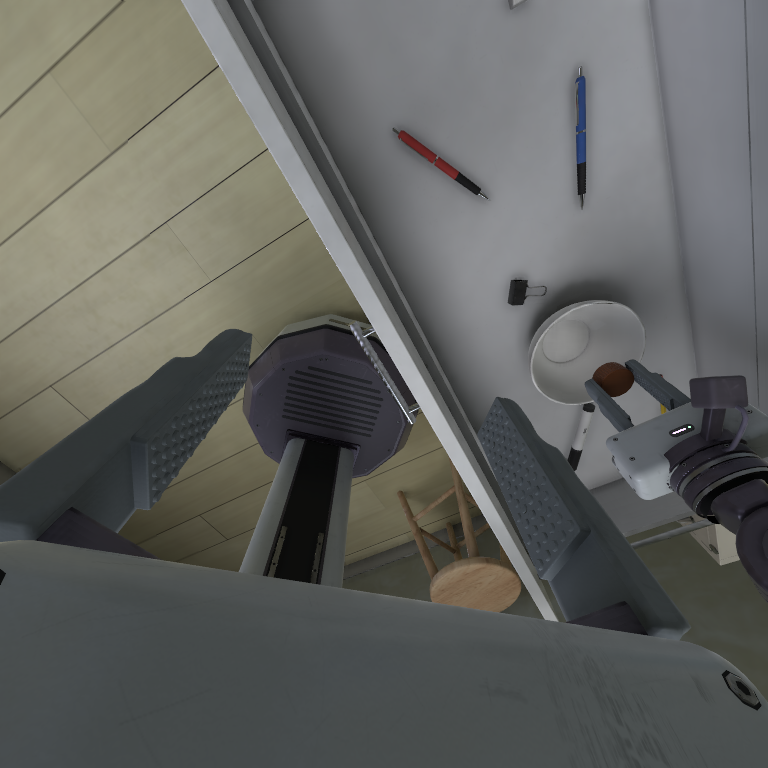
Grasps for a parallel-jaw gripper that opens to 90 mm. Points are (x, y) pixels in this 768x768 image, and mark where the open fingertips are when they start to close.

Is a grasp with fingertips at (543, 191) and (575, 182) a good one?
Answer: No

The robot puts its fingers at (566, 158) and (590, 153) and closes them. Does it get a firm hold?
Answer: Yes

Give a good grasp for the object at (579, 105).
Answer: [[565, 148], [591, 140]]

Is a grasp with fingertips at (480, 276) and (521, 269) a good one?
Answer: No

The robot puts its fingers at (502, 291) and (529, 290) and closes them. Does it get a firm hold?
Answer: Yes

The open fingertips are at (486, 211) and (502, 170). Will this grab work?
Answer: No

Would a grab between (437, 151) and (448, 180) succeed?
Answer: No

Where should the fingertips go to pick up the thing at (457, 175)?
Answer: [[435, 180], [451, 151]]

